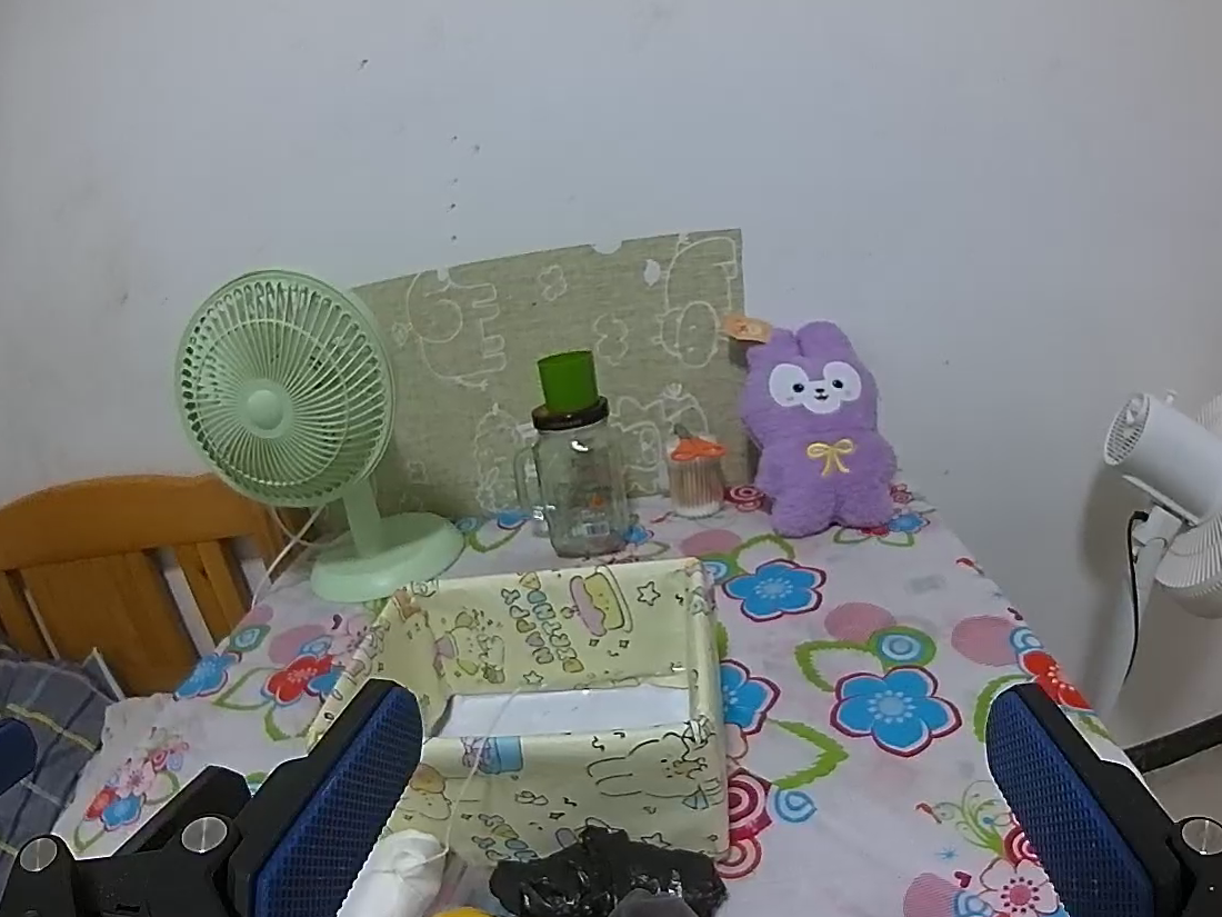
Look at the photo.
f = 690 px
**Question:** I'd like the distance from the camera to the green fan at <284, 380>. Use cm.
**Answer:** 47.4

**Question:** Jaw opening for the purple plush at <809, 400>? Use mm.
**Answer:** 119

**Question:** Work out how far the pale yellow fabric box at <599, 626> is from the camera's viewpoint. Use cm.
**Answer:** 41.4

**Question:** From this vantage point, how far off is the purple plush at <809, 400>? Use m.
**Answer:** 0.640

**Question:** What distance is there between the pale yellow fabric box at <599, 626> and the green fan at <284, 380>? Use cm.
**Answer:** 32.9

